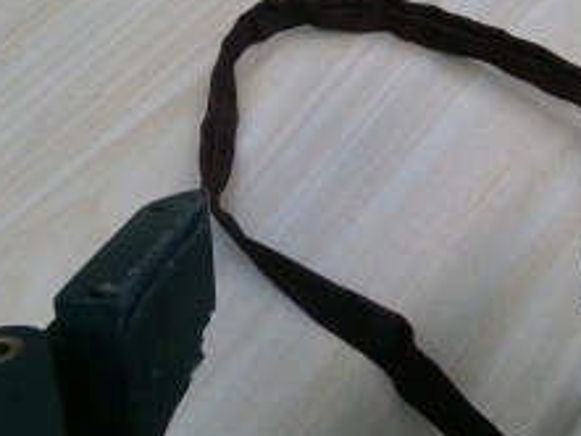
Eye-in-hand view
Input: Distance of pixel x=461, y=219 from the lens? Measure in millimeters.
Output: ~151 mm
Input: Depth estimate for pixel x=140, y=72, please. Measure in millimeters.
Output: ~188 mm
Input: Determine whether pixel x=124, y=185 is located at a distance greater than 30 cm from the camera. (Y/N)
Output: N
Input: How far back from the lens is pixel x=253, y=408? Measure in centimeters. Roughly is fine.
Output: ~14 cm
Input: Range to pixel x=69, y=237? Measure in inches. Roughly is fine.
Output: ~7 in
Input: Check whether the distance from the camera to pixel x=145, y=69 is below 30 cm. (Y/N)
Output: Y
